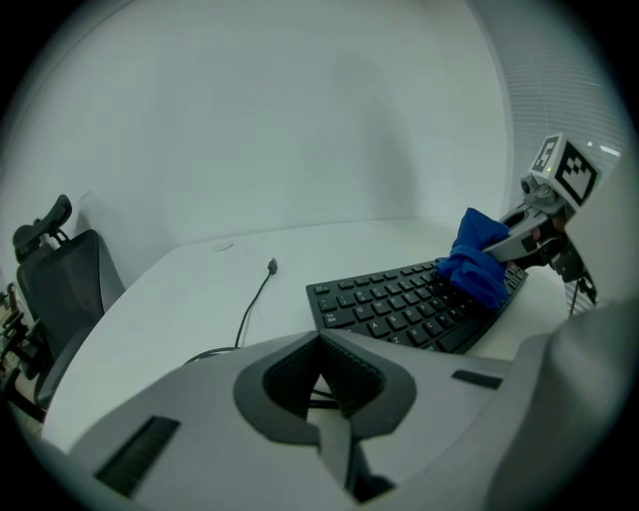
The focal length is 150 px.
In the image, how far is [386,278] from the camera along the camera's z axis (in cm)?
14.9

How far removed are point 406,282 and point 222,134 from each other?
472 millimetres

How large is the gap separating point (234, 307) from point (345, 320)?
0.140 m

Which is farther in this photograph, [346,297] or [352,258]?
[352,258]

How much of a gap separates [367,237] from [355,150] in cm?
26.7

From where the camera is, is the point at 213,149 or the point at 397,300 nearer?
the point at 397,300

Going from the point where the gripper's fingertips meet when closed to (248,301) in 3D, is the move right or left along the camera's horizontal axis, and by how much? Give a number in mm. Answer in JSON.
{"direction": "left", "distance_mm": 102}

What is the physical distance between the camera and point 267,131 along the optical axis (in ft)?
0.964

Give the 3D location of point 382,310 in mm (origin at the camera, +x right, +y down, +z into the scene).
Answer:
(50, 45, 114)

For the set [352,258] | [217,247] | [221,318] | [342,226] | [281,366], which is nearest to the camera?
[281,366]

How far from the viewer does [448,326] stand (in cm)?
10.0

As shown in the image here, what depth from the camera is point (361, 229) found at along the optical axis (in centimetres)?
38.1

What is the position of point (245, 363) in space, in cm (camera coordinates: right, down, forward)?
(-3.6, 5.2, 5.8)

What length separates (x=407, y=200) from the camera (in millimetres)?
485

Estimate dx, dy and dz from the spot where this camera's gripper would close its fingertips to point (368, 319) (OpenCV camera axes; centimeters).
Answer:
(2.9, -0.3, 0.1)

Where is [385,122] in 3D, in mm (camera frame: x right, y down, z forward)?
(206, -430, 367)

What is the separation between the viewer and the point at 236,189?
32.5 centimetres

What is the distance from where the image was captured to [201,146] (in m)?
0.254

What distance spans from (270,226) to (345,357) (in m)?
0.376

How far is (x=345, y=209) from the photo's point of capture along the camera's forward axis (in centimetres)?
43.4

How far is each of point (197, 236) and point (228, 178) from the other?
0.567 ft

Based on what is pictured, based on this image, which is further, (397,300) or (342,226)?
(342,226)

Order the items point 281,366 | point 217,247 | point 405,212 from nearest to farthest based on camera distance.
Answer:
1. point 281,366
2. point 217,247
3. point 405,212

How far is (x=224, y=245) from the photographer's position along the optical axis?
32.2cm

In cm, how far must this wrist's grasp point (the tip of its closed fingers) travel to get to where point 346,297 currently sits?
3.2

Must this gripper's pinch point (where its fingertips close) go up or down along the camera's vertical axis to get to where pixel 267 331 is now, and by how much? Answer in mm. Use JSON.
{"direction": "down", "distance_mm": 26}

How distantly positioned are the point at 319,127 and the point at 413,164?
14.02 inches
